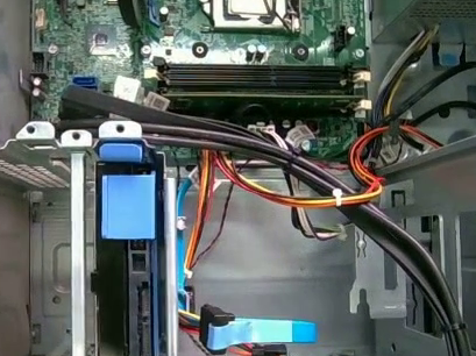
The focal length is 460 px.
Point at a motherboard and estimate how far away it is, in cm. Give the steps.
Position in the image: (244, 34)
Edge pixels: (32, 50), (366, 50)
Apparent span = 366 - 32 = 334 px
Actual span ~ 24.3 cm
Distance from the camera = focal length * actual span / apparent span = 460 * 24.3 / 334 = 33.5 cm
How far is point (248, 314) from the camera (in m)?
0.343
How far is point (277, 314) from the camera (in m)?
0.344
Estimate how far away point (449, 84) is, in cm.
35.3
